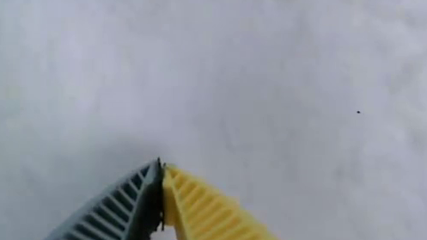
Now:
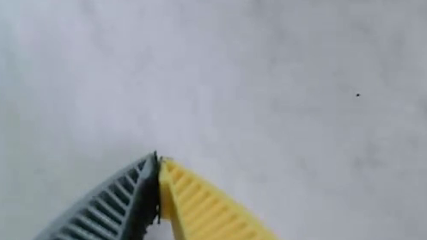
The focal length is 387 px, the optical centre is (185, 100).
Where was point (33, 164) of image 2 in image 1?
[1, 78]
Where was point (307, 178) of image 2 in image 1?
[285, 174]
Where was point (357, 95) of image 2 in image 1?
[357, 112]
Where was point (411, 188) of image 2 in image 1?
[376, 210]
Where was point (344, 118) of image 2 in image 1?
[337, 128]
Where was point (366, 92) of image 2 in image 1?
[364, 110]
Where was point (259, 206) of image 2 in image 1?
[231, 187]
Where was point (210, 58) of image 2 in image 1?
[224, 29]
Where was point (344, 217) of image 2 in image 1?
[308, 219]
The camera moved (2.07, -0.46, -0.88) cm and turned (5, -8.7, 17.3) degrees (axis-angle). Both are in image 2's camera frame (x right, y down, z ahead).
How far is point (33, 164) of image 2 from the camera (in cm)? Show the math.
Same point in image 1: (1, 78)
Lens distortion: small
Without the rotation = (1, 78) rotated by (-5, 8.7, -17.3) degrees = (74, 156)
Shift in x = 74 - 33 = 41 px
Pixels from centre = 74 - 185 = -111 px
Depth = (focal length × move right - pixels from centre × move ahead) / shift = (387 × 2.07 - (-111) × (-0.88)) / 41 = (801.09 - 97.68) / 41 = 703.41 / 41 = 17.2 cm
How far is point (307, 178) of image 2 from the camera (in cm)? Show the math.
Same point in image 1: (285, 174)
Lens distortion: small
Without the rotation = (285, 174) rotated by (-5, 8.7, -17.3) degrees = (377, 169)
Shift in x = 377 - 307 = 70 px
Pixels from centre = 377 - 185 = 192 px
Depth = (focal length × move right - pixels from centre × move ahead) / shift = (387 × 2.07 - 192 × (-0.88)) / 70 = (801.09 - (-168.96)) / 70 = 970.05 / 70 = 13.9 cm
